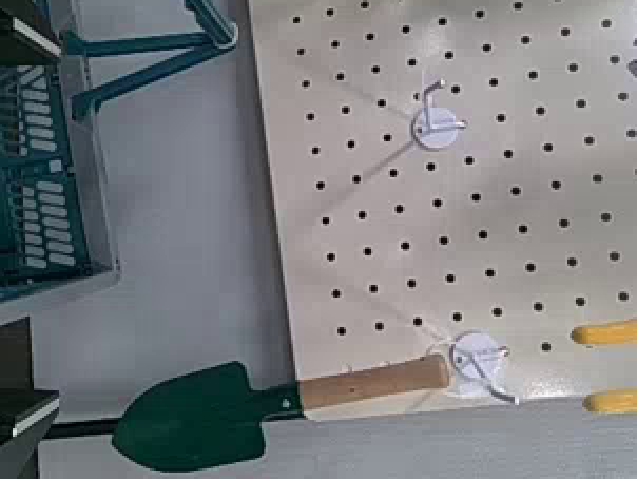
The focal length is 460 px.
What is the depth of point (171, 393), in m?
0.290
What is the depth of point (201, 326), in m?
0.405
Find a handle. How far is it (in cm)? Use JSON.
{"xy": [418, 374], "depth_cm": 26.6}
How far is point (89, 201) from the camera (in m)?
0.324
